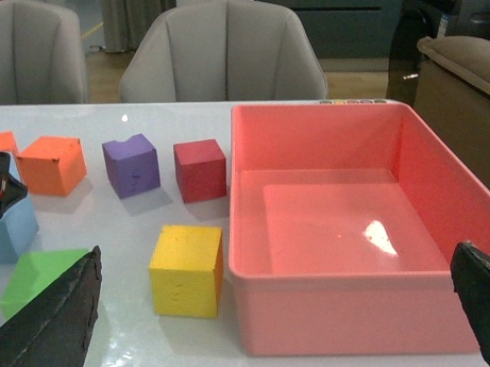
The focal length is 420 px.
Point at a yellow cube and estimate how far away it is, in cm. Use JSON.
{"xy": [187, 269], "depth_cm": 37.8}
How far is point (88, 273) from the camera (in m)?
0.092
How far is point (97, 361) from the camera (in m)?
0.375
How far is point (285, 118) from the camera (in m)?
0.596
